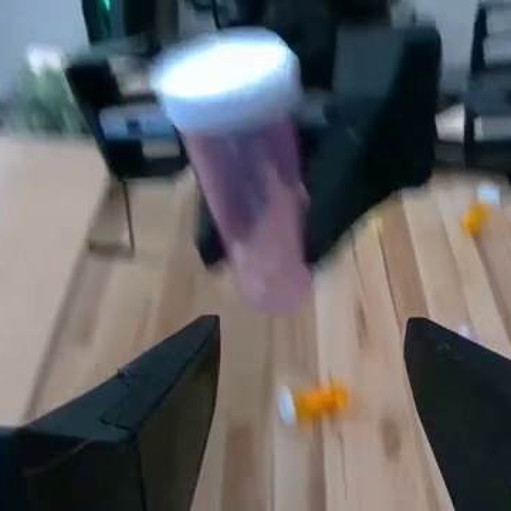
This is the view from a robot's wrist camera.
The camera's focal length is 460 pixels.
[request] Fingertips to the white cap at column 246, row 91: how far? I need it in millimeters.
[reply] Around 59 mm, I'd say.
